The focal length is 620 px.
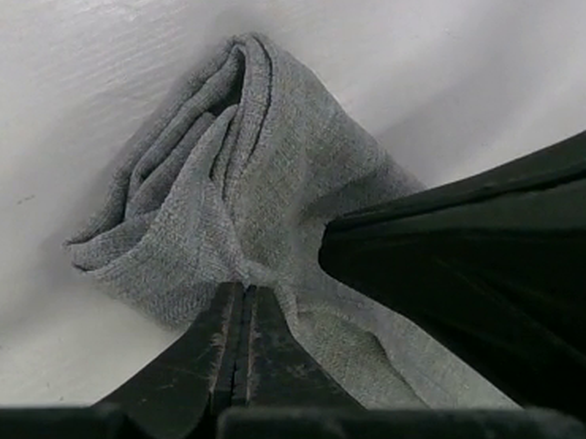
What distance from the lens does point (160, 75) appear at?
180mm

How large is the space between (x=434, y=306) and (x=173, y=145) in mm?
85

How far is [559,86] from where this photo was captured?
0.871 ft

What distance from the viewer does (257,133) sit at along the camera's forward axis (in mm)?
168

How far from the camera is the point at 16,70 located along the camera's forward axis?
16.0 centimetres

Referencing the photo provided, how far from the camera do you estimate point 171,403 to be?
0.08m

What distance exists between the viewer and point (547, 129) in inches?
10.53

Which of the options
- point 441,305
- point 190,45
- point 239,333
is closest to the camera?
point 239,333

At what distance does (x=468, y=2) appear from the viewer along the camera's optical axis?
0.23 meters

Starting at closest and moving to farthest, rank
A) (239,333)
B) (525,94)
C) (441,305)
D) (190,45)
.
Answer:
(239,333) < (441,305) < (190,45) < (525,94)

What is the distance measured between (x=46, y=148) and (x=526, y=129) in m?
0.19

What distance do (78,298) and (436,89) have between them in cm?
14.7

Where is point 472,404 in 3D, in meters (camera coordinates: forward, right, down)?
(0.252, 0.073, 0.075)

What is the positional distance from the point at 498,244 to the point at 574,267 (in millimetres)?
16

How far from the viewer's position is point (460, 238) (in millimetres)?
143

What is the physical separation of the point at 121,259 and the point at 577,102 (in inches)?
8.44

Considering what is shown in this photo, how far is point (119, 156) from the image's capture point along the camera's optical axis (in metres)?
0.18

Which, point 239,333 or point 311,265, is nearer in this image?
point 239,333

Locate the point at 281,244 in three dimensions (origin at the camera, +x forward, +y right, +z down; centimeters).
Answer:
(18.5, -0.4, 0.8)

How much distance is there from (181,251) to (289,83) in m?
0.06

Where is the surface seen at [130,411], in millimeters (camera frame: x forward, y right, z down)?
(74, -20, 23)

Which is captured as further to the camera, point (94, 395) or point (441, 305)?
point (94, 395)

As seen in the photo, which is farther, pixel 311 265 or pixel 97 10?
pixel 311 265
